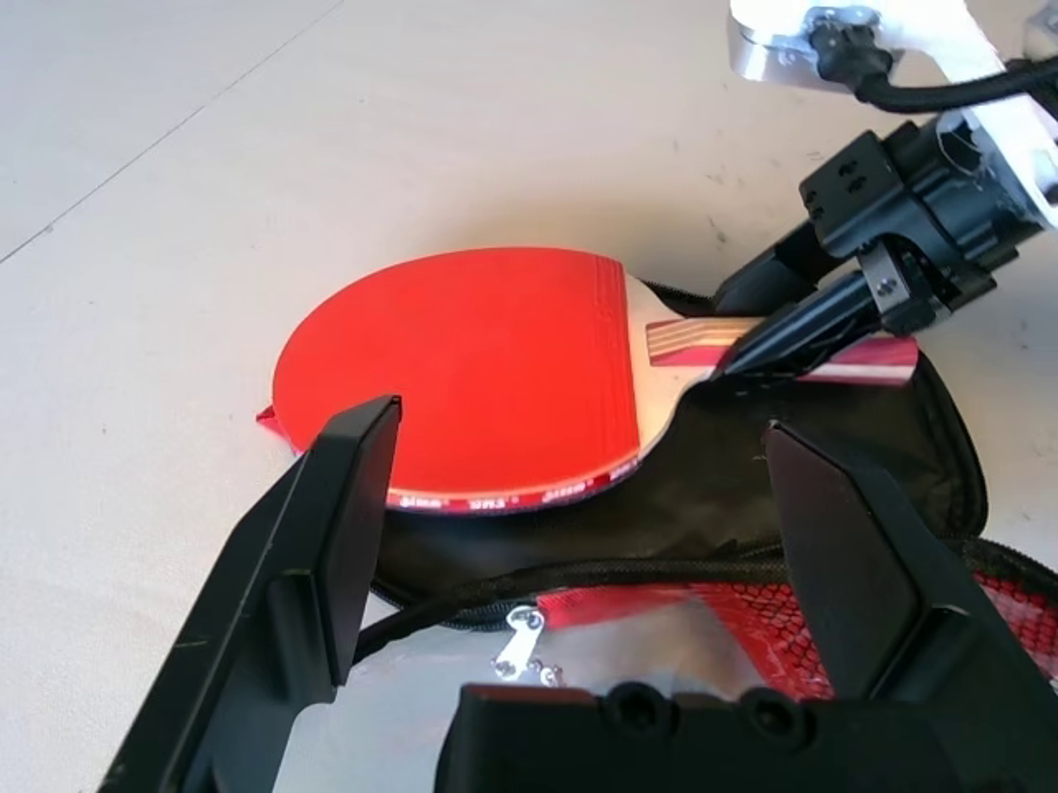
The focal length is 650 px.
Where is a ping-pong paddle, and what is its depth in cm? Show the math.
Position in the image: (538, 367)
Opposite edges: (273, 393), (714, 366)
Size in pixels = sqrt((714 - 273)**2 + (393 - 366)**2) = 442 px
Real size ~ 17.9 cm
Distance = focal length * real size / size in pixels = 650 * 17.9 / 442 = 26.3 cm
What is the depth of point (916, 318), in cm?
21.0
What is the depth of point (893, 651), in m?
0.083
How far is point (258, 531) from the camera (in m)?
0.084
